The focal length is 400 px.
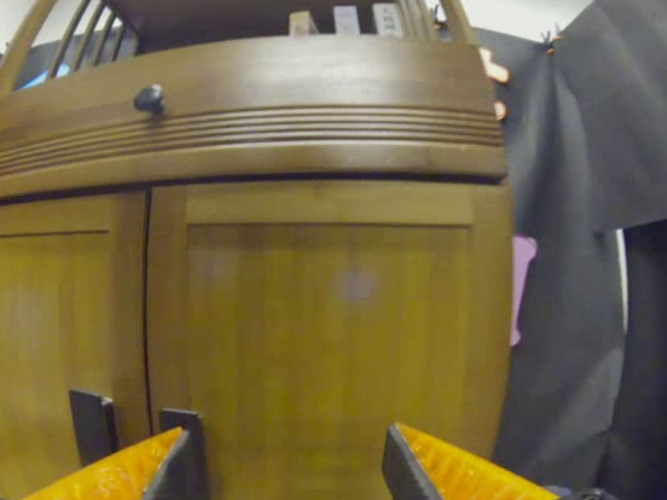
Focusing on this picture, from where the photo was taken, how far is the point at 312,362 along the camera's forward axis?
0.245m

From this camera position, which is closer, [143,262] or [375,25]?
[143,262]

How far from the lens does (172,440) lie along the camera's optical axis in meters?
0.127

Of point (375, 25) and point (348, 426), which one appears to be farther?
point (375, 25)

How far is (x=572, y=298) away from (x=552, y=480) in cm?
53.6

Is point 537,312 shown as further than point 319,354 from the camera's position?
Yes

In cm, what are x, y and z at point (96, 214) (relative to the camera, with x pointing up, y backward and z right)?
(3.6, -26.1, -18.4)

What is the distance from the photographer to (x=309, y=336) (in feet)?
0.810

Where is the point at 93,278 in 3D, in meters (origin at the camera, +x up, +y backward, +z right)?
(-0.022, -0.253, -0.182)

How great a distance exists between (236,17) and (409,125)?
2.004 ft

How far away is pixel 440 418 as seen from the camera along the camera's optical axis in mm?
240

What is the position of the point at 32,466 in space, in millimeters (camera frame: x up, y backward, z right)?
(-240, -234, -292)

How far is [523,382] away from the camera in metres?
0.798

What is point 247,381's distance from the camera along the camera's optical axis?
244 millimetres

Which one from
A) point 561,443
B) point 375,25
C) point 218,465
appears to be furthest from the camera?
point 561,443

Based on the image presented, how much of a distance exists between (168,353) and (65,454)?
0.559 ft

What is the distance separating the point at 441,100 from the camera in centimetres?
27.4

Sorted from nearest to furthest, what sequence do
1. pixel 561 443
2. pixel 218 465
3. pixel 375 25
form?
pixel 218 465
pixel 375 25
pixel 561 443

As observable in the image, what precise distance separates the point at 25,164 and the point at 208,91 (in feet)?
0.625

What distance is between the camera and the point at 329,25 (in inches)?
24.07

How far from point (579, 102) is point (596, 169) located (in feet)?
0.812

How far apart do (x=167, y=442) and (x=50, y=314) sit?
0.690 ft

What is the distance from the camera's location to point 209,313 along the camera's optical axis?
0.249m
